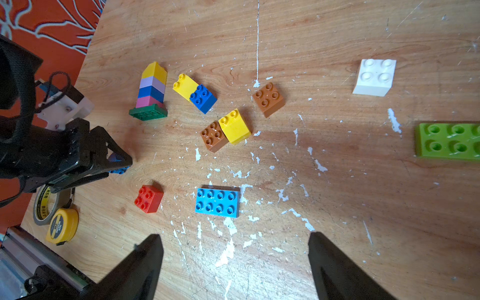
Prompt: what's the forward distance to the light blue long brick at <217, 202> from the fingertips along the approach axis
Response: 11.1 centimeters

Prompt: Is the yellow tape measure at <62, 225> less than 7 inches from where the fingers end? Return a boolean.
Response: False

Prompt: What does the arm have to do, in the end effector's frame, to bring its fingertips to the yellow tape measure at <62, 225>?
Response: Left 33.6 centimeters, then down 18.7 centimeters, then forward 16.1 centimeters

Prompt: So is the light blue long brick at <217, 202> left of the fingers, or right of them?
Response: Left

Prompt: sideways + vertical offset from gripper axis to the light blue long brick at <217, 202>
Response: Left 2.5 centimeters, then down 7.9 centimeters

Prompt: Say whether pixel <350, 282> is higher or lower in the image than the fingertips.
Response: Lower

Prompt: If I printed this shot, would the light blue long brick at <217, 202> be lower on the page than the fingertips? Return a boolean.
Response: False

